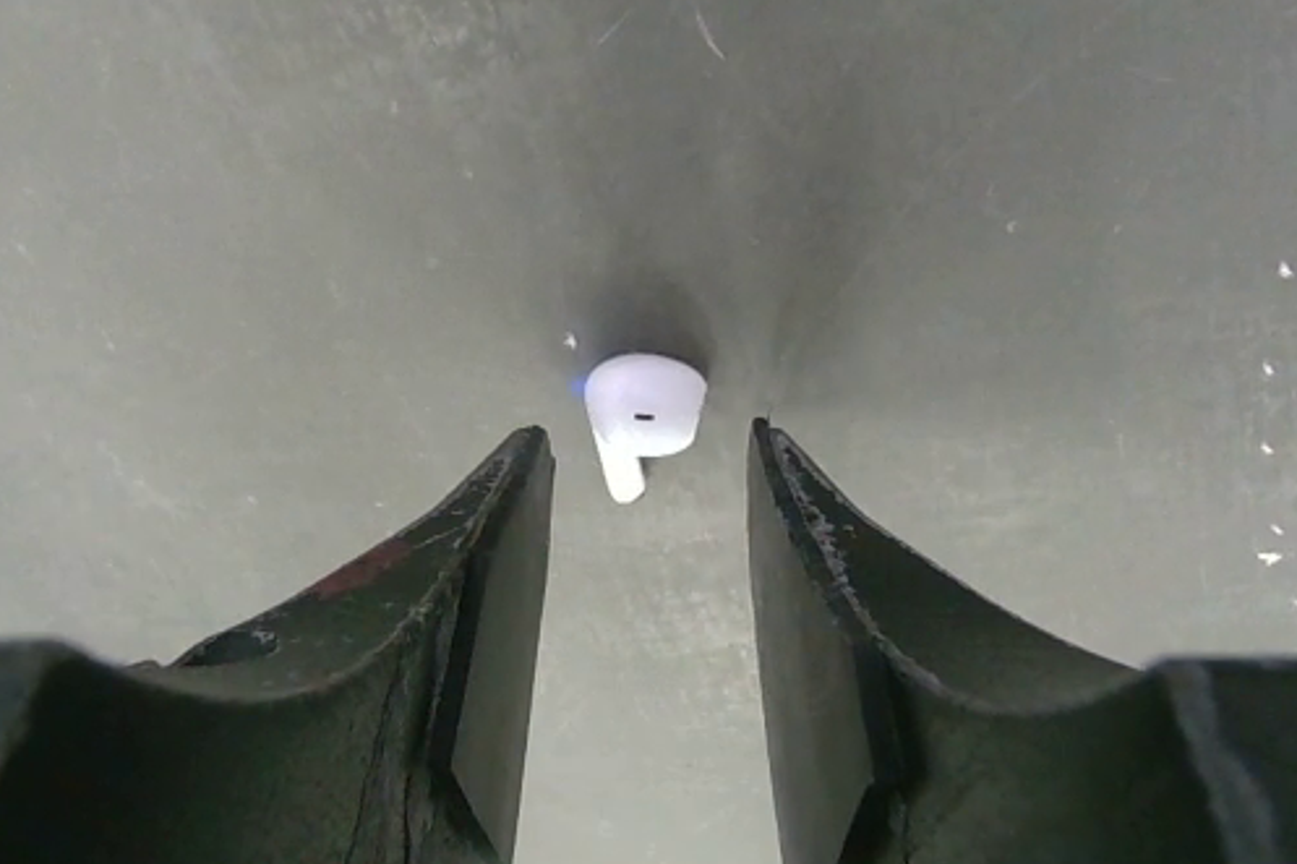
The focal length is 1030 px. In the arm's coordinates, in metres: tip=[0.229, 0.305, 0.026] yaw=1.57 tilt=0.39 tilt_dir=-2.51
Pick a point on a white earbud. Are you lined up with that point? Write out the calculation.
White earbud: at (643, 400)
Spot straight below the gripper: (656, 428)
Offset right in the picture ≈ -0.002 m
Offset up in the picture ≈ 0.004 m
Picture right, in the arm's axes = (cos(yaw), sin(yaw)) = (cos(1.57), sin(1.57)) = (0.001, 1.000)
Picture up, in the arm's axes = (-sin(yaw), cos(yaw)) = (-1.000, 0.001)
Move = offset right × picture right + offset up × picture up = -0.002 × (0.001, 1.000) + 0.004 × (-1.000, 0.001) = (-0.004, -0.002) m
Target = tip + move = (0.229, 0.305) + (-0.004, -0.002) = (0.225, 0.303) m
Distance to move = √((-0.004)² + (-0.002)²) = 0.004 m
Lined up (within 0.02 m)? 0.004 < 0.02, so yes
